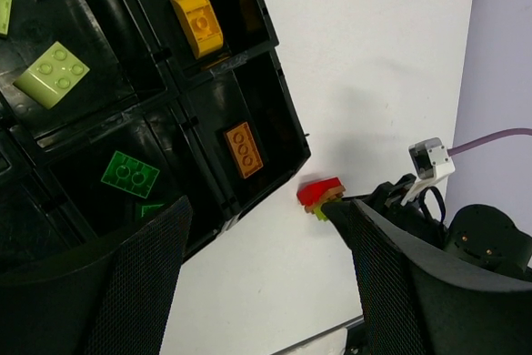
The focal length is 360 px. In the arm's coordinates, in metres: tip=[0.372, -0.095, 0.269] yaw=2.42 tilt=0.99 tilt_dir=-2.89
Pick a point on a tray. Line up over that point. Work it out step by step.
Tray: at (274, 86)
Spot straight below the gripper: (112, 155)
Gap right in the picture ≈ 0.157 m
Gap up in the picture ≈ 0.070 m
Picture right, in the arm's axes = (cos(yaw), sin(yaw)) = (cos(2.42), sin(2.42)) = (-0.751, 0.661)
Picture up, in the arm's axes = (-sin(yaw), cos(yaw)) = (-0.661, -0.751)
Move = gap right * picture right + gap up * picture up = 0.157 * (-0.751, 0.661) + 0.070 * (-0.661, -0.751) = (-0.164, 0.051) m
New position = tip + move = (0.372, -0.095) + (-0.164, 0.051) = (0.208, -0.044) m
Length of the move = sqrt((-0.164)^2 + 0.051^2) = 0.172 m
Lined up already (within 0.02 m)? 0.172 >= 0.02, so no
